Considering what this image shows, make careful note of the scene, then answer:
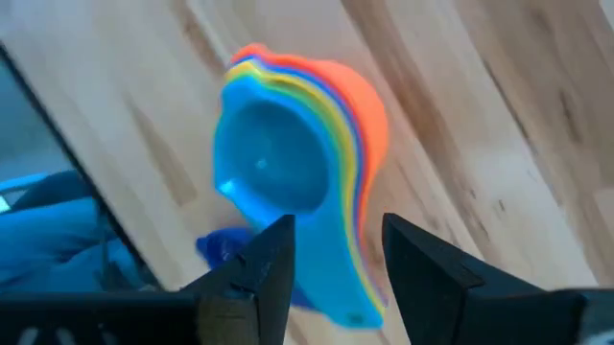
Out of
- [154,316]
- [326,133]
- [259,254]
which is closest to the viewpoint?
[154,316]

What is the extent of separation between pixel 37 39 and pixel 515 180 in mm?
410

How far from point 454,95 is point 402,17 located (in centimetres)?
4.7

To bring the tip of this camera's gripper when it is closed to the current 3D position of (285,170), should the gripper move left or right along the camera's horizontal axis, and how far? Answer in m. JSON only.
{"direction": "left", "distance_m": 0.023}

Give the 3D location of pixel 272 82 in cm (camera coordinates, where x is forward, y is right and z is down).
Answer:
(12.6, -1.6, -3.7)

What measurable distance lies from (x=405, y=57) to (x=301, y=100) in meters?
0.073

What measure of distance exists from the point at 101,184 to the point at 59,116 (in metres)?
0.081

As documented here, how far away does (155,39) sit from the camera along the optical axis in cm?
23.0

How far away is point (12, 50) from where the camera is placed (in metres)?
0.317

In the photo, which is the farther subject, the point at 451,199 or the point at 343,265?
the point at 451,199

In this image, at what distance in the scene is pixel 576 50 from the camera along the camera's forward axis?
132 millimetres

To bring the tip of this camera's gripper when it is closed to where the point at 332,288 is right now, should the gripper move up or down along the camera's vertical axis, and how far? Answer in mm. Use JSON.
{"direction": "down", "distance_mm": 37}

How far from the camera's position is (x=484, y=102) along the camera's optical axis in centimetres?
15.3

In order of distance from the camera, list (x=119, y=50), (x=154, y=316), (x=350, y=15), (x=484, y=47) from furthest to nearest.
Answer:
1. (x=119, y=50)
2. (x=350, y=15)
3. (x=484, y=47)
4. (x=154, y=316)

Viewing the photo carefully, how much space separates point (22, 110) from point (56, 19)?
0.462ft

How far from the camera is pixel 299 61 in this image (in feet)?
0.429

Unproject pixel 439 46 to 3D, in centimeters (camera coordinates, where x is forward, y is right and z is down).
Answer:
(15.3, 6.3, -6.3)

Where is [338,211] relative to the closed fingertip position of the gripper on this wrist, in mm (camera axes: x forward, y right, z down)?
(20, 0, -3)

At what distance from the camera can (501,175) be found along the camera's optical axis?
161mm

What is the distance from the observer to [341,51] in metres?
0.175

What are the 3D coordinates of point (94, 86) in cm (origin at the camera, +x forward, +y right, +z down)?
(27.9, -19.7, -7.9)

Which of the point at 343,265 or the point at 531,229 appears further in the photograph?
the point at 531,229

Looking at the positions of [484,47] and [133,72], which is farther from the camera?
[133,72]

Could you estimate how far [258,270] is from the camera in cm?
6.6

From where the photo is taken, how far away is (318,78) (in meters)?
0.126

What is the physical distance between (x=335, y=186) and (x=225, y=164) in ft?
0.183

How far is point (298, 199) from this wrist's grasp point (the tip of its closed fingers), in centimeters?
4.0
